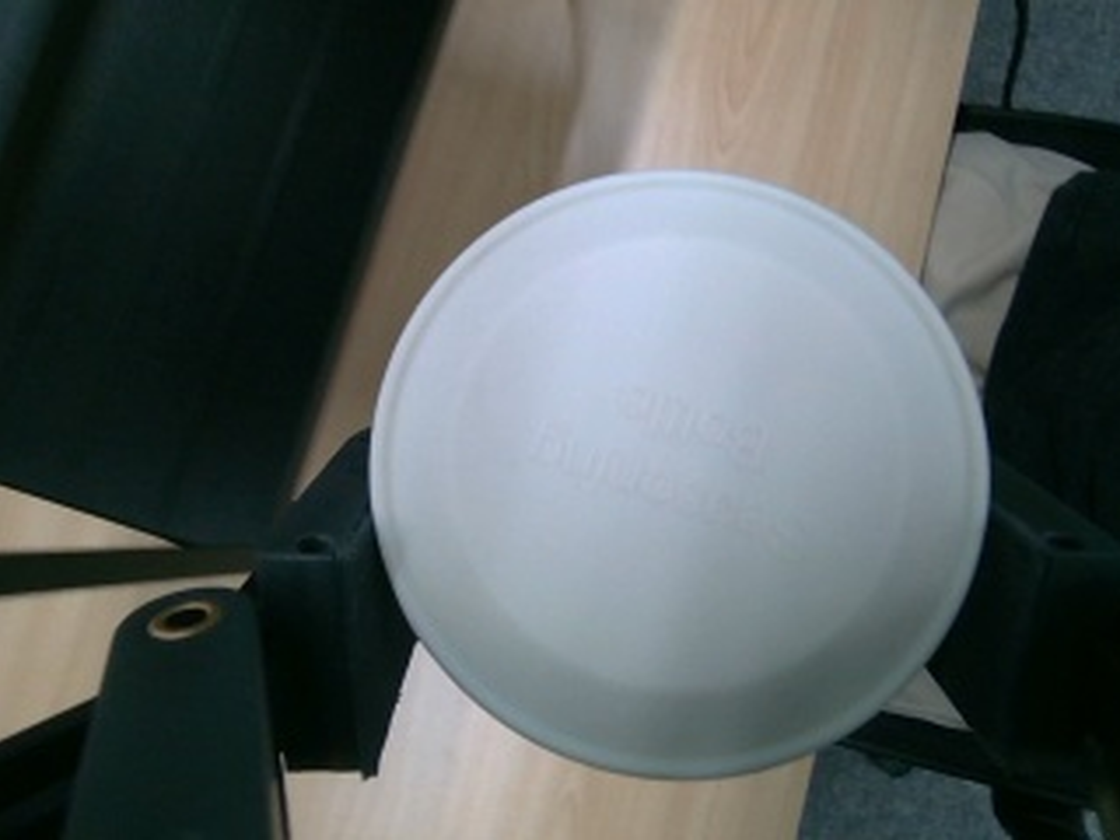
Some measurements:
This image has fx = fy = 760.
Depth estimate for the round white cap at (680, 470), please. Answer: 8.2 cm
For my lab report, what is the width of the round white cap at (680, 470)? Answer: 6.4 cm
